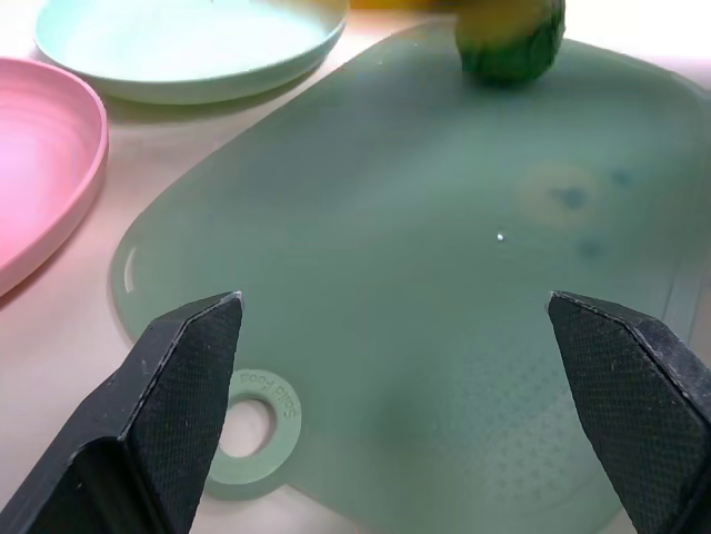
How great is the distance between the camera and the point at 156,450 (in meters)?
0.063

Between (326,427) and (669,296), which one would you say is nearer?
(326,427)

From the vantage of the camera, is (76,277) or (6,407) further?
(76,277)

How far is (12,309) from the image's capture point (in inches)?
6.48

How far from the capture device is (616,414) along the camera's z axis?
0.248 feet

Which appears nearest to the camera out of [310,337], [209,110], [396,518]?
[396,518]

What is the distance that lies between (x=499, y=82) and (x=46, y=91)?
0.255 m

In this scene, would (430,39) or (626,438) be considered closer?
(626,438)

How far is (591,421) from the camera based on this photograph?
0.084 meters

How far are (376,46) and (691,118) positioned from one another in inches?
7.56

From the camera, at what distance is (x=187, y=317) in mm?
79

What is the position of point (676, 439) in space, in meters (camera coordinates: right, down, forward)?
(0.045, 0.024, 0.061)

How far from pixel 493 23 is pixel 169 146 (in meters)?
0.183

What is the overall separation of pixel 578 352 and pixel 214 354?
7.3cm

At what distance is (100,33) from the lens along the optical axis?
11.43 inches

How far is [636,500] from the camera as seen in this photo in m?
0.070

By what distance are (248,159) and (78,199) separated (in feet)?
0.250

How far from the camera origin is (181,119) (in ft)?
0.795

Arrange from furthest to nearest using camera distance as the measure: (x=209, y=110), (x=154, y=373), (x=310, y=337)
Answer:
1. (x=209, y=110)
2. (x=310, y=337)
3. (x=154, y=373)

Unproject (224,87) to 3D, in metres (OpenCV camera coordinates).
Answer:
(-0.070, -0.097, 0.234)

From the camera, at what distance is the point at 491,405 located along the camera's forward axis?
5.40 inches

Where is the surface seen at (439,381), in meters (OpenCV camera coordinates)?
(0.027, 0.036, 0.142)

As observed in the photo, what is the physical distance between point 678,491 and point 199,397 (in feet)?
0.246
